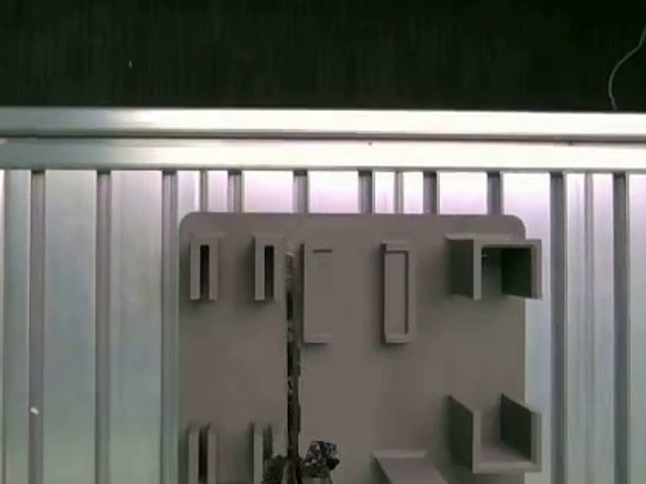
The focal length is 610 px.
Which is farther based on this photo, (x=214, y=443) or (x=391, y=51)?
(x=391, y=51)

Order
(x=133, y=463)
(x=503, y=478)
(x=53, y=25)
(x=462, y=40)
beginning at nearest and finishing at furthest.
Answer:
(x=133, y=463), (x=503, y=478), (x=53, y=25), (x=462, y=40)

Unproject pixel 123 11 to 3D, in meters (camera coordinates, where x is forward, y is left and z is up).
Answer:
(1.128, 0.383, 0.445)

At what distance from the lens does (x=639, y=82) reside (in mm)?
1287

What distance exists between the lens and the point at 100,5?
1.122 m

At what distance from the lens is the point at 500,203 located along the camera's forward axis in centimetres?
38.8

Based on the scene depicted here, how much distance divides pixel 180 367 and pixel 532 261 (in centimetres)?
20.8

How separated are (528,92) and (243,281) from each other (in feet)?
3.435

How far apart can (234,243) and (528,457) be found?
20.1 centimetres

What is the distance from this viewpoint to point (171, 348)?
36.0 cm

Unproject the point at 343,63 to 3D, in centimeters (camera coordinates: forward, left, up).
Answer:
(118.8, -3.9, 34.7)

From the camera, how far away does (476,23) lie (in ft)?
4.034

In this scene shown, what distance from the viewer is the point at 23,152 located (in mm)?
348

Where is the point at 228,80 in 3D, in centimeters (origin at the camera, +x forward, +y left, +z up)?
(115.5, 18.2, 31.1)

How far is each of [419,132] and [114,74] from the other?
35.85 inches

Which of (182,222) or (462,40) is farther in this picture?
(462,40)

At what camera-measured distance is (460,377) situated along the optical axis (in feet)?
1.236

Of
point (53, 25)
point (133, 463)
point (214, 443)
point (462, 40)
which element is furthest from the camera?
point (462, 40)

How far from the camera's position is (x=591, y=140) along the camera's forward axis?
400mm

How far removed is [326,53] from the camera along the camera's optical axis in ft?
3.883

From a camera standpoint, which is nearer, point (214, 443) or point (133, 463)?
point (214, 443)

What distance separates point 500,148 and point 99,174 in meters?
0.246

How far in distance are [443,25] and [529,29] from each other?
0.175 m
